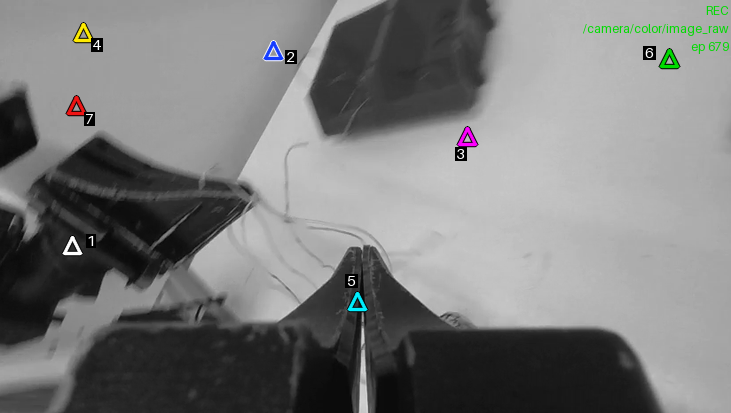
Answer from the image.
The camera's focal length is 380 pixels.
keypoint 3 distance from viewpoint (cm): 44.0
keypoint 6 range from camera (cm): 33.3
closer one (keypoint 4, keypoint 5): keypoint 5
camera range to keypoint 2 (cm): 81.9
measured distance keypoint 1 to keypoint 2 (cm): 67.0
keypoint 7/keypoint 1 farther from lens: keypoint 7
